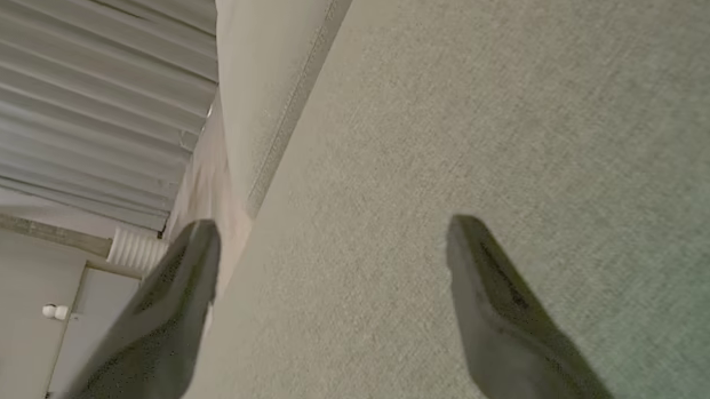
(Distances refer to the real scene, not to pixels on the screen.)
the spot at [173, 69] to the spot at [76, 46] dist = 2.1 ft
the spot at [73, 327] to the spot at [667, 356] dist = 10.0 ft
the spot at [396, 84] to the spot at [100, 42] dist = 12.7 ft
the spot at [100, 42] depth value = 11.8 ft
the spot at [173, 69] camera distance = 12.5 ft
